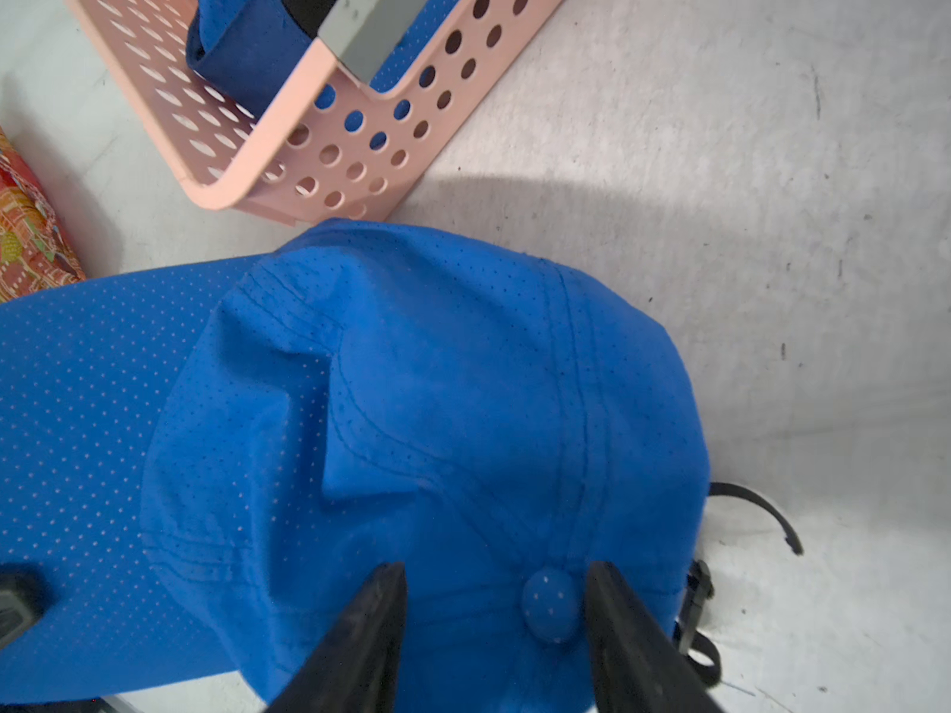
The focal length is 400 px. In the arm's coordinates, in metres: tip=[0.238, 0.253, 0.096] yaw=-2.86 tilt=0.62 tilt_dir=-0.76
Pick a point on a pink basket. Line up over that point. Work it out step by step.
Pink basket: at (285, 167)
Going straight down, the gripper lands at: (560, 493)
Offset right in the picture ≈ -0.081 m
Offset up in the picture ≈ 0.114 m
Picture right, in the arm's axes = (cos(yaw), sin(yaw)) = (cos(-2.86), sin(-2.86)) = (-0.961, -0.278)
Picture up, in the arm's axes = (-sin(yaw), cos(yaw)) = (0.278, -0.961)
Move = offset right × picture right + offset up × picture up = -0.081 × (-0.961, -0.278) + 0.114 × (0.278, -0.961) = (0.110, -0.087) m
Target = tip + move = (0.238, 0.253) + (0.110, -0.087) = (0.348, 0.166) m
Distance to move = √(0.110² + (-0.087)²) = 0.140 m
Lined up before moving (within 0.02 m)? 0.140 ≥ 0.02, so no
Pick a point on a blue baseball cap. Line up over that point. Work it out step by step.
Blue baseball cap: at (218, 434)
Going straight down, the gripper lands at: (560, 493)
Offset right in the picture ≈ -0.078 m
Offset up in the picture ≈ 0.031 m
Picture right, in the arm's axes = (cos(yaw), sin(yaw)) = (cos(-2.86), sin(-2.86)) = (-0.961, -0.278)
Picture up, in the arm's axes = (-sin(yaw), cos(yaw)) = (0.278, -0.961)
Move = offset right × picture right + offset up × picture up = -0.078 × (-0.961, -0.278) + 0.031 × (0.278, -0.961) = (0.084, -0.008) m
Target = tip + move = (0.238, 0.253) + (0.084, -0.008) = (0.322, 0.245) m
Distance to move = √(0.084² + (-0.008)²) = 0.084 m
Lined up before moving (within 0.02 m)? 0.084 ≥ 0.02, so no
